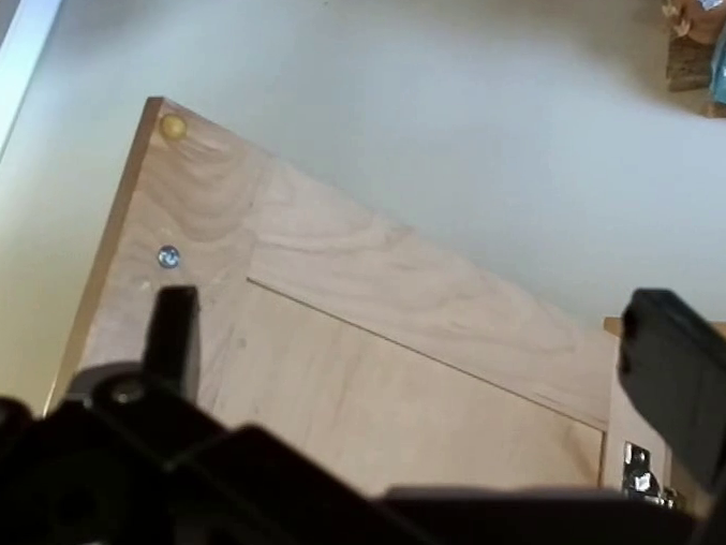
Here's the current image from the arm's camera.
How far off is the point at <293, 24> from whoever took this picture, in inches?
50.3 in
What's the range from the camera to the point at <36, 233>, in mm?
1420 mm
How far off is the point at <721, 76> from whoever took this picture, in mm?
840 mm
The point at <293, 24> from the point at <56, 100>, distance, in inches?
23.1 in
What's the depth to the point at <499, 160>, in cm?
100.4 cm
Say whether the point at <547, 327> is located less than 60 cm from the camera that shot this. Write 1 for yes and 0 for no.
1
